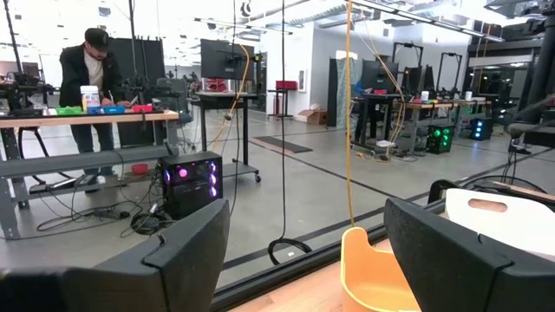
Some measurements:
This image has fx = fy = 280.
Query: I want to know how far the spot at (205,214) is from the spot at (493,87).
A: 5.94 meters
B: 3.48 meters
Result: A
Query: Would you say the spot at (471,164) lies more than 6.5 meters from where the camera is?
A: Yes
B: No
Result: B
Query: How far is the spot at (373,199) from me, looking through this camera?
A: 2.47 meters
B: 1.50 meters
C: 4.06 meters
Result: A
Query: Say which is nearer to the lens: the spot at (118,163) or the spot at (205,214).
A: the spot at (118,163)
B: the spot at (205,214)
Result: B
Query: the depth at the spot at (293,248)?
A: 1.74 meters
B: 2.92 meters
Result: A
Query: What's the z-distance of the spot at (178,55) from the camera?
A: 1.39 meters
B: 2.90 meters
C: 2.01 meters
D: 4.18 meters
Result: D
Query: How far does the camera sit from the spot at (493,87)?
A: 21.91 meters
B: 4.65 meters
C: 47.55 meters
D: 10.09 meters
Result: B
